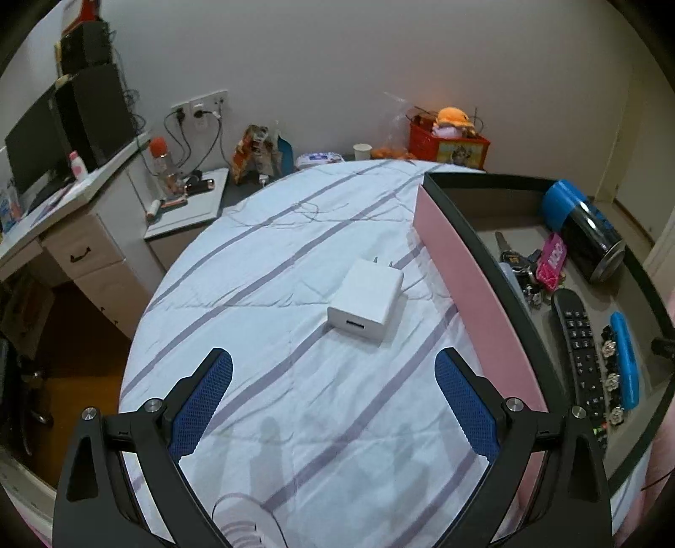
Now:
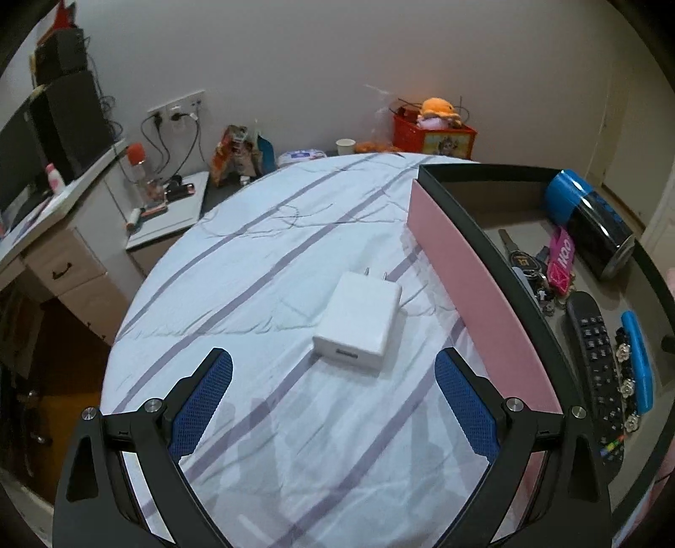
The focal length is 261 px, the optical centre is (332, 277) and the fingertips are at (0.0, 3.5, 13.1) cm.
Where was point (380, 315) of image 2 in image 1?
[385, 295]
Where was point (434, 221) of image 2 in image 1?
[436, 223]
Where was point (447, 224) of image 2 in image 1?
[446, 226]
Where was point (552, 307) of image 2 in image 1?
[539, 301]
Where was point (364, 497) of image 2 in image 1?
[363, 448]
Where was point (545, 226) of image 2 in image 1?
[540, 231]
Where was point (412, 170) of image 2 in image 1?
[421, 176]
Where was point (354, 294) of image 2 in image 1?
[363, 278]
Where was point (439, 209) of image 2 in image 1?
[441, 212]
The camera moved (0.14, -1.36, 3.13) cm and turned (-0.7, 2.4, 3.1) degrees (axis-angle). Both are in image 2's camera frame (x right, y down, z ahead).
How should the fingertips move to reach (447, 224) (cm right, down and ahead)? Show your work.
Same point in image 1: (446, 226)
Lens distortion: too large to triangulate
Estimated depth ≈ 15.5 cm
Right of the camera ≈ 7.5 cm
Down from the camera ≈ -3.5 cm
From the fingertips = (right, down, depth) - fingertips = (7.5, -3.5, 15.5) - (0.0, 3.5, 13.1) = (7.5, -7.0, 2.4) cm
Is that point where the fingertips would close? no
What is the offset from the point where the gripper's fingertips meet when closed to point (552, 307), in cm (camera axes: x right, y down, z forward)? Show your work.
Same point in image 1: (539, 301)
Lens distortion: too large to triangulate
Estimated depth ≈ 14.6 cm
Right of the camera ≈ 16.9 cm
Down from the camera ≈ 2.3 cm
From the fingertips = (right, down, depth) - fingertips = (16.9, 2.3, 14.6) - (0.0, 3.5, 13.1) = (16.9, -1.2, 1.5) cm
Is that point where the fingertips would close? no
